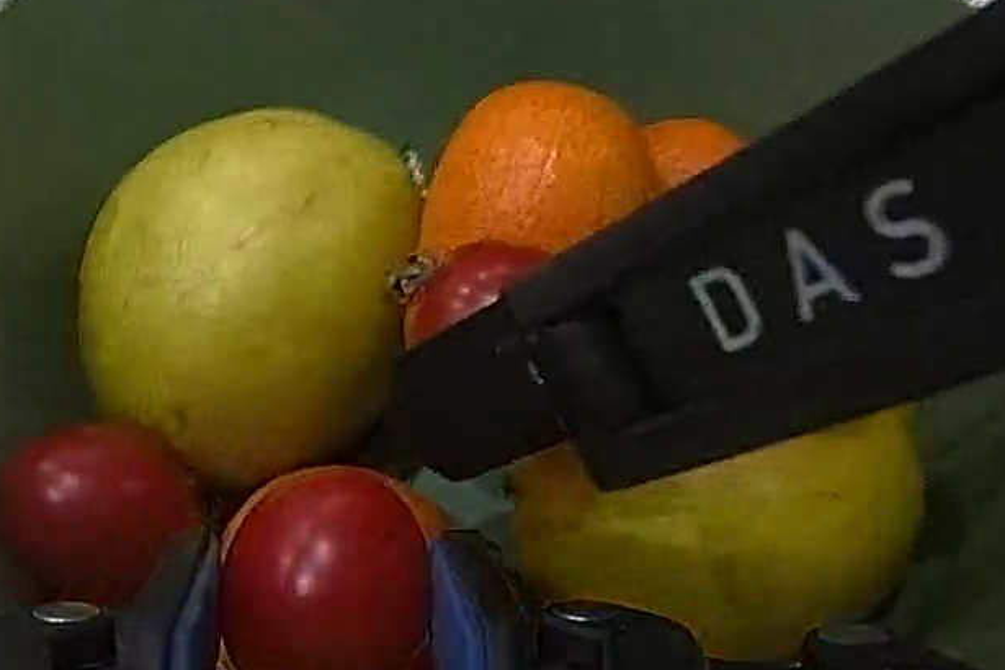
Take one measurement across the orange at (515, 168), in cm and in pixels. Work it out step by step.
Actual size: about 3.6 cm
Opposite edges: (434, 173), (651, 161)
Apparent size = sqrt((651 - 434)^2 + (173 - 161)^2) = 217 px
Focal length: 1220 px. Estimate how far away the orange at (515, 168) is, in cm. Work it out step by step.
Depth = focal length * actual size / apparent size = 1220 * 3.6 / 217 = 20.2 cm
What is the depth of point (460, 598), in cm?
12.3
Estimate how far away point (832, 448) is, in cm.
16.8
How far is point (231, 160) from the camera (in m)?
0.206
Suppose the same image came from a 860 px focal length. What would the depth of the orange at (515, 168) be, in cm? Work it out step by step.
Depth = focal length * actual size / apparent size = 860 * 3.6 / 217 = 14.3 cm
